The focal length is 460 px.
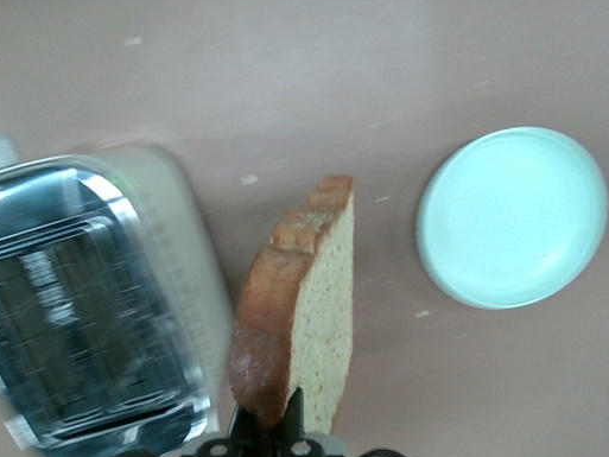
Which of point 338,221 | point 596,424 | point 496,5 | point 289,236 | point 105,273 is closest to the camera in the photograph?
point 289,236

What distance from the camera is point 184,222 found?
41.8 centimetres

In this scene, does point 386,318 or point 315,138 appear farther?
point 386,318

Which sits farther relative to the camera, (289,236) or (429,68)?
(429,68)

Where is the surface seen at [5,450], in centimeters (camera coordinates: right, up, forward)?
(-38.6, -28.6, 57.7)

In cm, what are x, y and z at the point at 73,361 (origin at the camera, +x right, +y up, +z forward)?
(-17.6, -10.1, 34.3)

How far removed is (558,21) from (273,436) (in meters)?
0.505

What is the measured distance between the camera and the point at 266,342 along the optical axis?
134 millimetres

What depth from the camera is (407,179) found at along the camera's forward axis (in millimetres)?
500

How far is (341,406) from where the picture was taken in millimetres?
561

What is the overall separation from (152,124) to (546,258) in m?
0.454

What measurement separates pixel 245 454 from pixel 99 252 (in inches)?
9.79

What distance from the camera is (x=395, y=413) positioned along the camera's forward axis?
567 millimetres

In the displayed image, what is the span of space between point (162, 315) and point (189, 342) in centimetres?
2.9

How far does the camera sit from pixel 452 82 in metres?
0.477

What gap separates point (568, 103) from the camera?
1.589 feet

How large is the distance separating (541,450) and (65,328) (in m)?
0.583

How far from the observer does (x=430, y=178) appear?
50.0 cm

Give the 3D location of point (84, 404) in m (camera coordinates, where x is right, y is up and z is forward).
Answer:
(-0.171, -0.137, 0.350)

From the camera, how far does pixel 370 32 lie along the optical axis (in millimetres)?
465

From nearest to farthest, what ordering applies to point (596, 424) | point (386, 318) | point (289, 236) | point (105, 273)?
point (289, 236) → point (105, 273) → point (386, 318) → point (596, 424)

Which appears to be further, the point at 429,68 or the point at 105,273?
the point at 429,68

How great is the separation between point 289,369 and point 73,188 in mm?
247
